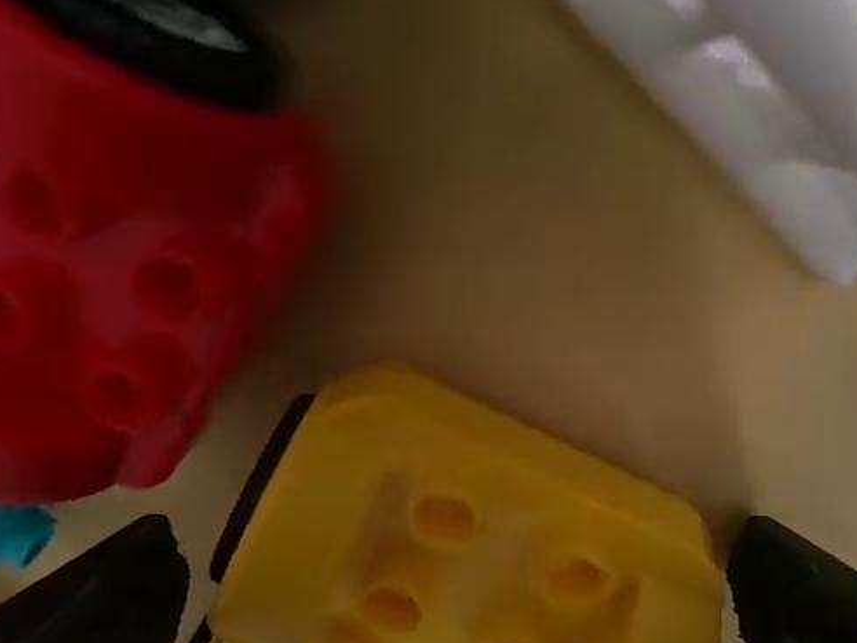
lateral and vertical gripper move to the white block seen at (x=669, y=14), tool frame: 2 cm right, 7 cm up.
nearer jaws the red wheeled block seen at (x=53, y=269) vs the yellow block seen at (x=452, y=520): The yellow block.
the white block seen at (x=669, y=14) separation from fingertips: 7 cm.
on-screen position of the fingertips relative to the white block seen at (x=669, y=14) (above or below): Below.
